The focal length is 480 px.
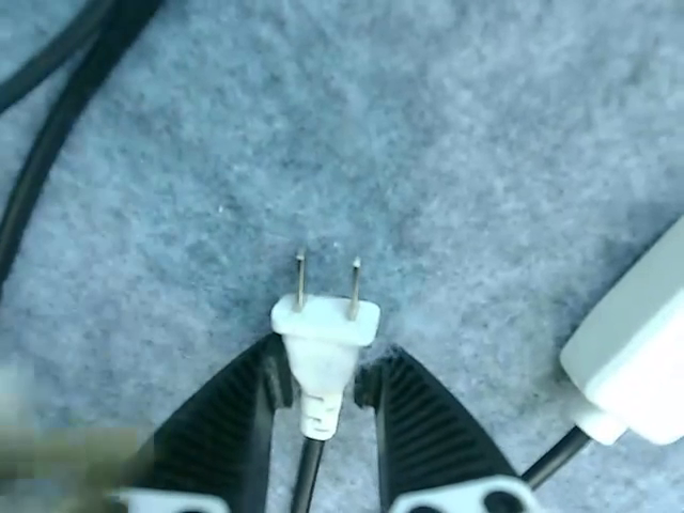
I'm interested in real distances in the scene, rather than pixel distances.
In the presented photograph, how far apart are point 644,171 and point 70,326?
5.43 inches

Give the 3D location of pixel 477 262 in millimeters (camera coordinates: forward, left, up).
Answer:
(114, -29, -1)

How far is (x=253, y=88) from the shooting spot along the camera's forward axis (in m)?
0.099

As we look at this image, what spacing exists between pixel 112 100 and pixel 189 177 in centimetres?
2.1

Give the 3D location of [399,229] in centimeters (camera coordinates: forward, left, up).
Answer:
(11.0, -1.0, 0.6)

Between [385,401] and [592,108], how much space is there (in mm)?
76

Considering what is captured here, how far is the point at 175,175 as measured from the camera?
105 mm

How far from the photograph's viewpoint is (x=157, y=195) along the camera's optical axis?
0.348ft

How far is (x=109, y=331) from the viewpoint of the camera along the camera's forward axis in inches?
4.63

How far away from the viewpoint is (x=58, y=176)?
0.104 m

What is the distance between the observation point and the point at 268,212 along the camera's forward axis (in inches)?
4.26

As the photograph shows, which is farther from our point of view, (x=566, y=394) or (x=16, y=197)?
(x=566, y=394)

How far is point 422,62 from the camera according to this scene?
9.8 centimetres

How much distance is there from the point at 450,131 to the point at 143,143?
65 mm

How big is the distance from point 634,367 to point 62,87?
133 millimetres

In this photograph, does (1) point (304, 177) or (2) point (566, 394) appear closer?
(1) point (304, 177)

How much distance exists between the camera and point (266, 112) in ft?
0.330

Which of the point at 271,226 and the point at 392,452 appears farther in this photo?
the point at 271,226

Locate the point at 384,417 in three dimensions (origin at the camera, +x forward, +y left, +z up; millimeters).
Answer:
(97, -6, -32)

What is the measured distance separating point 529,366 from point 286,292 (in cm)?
6.5

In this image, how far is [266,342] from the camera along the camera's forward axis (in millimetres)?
112
